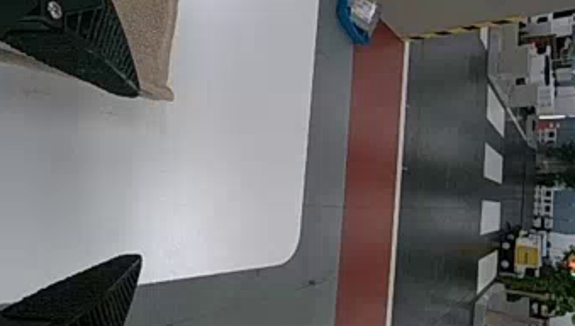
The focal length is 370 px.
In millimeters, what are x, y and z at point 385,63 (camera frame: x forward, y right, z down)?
(2730, 718, -727)

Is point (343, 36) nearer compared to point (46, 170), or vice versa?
point (46, 170)

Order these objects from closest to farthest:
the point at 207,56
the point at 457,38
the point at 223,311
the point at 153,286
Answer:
the point at 207,56 < the point at 153,286 < the point at 223,311 < the point at 457,38

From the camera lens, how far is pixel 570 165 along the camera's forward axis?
473.17 inches

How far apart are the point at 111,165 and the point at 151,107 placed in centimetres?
6.1

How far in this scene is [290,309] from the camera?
1.853m

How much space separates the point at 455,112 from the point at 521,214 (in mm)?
7861

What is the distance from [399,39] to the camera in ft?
9.643

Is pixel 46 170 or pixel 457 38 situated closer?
pixel 46 170

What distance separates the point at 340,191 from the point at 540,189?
43.203 ft

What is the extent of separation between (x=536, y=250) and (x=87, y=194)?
899.2 centimetres

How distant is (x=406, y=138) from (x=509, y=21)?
1087mm

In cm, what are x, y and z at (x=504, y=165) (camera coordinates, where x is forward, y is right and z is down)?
(783.7, 458.4, 5.6)

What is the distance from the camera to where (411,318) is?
336.8 cm

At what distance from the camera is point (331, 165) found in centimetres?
214.4

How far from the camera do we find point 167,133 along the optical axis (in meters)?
0.322

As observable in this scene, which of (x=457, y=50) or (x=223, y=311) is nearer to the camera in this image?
(x=223, y=311)

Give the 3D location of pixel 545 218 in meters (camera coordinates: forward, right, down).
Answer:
(12.328, 8.602, 1.846)

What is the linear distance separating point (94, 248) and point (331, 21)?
2067 millimetres

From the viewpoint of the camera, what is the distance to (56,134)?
0.822 ft

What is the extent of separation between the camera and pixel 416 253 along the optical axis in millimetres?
3435

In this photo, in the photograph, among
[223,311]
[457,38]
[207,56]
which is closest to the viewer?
[207,56]

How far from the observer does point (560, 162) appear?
12.172 m
